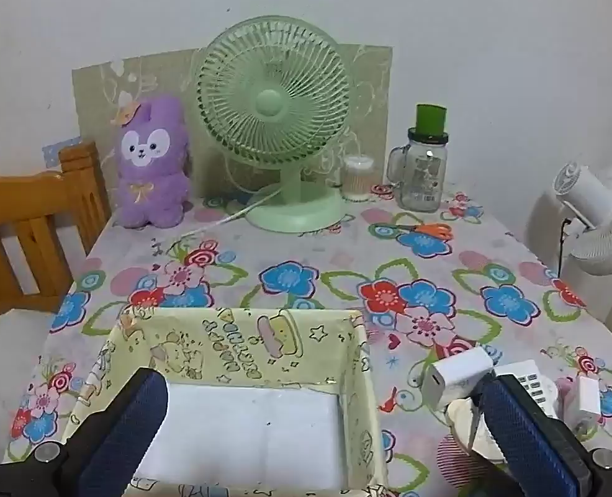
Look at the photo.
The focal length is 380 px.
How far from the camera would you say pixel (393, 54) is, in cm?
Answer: It's about 63.5 cm away.
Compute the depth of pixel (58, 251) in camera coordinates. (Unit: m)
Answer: The camera is 0.685 m from pixel (58, 251).
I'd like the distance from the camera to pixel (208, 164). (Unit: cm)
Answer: Depth: 68.7 cm.
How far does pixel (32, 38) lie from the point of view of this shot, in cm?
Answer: Depth: 49.0 cm.
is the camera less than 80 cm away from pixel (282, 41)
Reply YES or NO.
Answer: YES.
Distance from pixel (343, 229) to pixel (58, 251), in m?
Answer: approx 0.590 m
